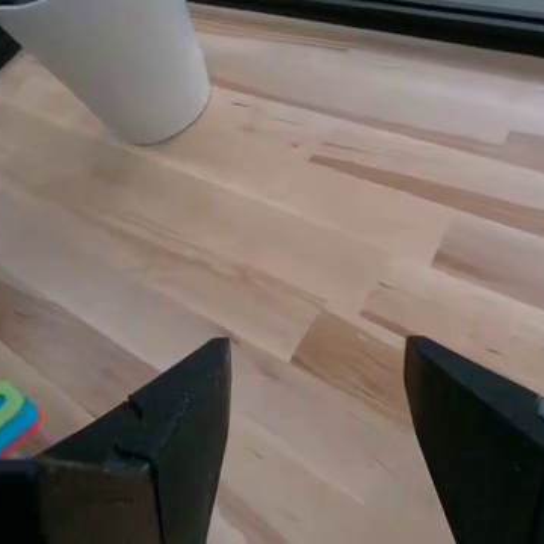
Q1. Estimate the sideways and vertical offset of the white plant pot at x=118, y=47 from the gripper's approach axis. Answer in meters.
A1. left 0.115 meters / up 0.082 meters

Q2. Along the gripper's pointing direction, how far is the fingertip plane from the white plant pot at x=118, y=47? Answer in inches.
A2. 10.1 inches

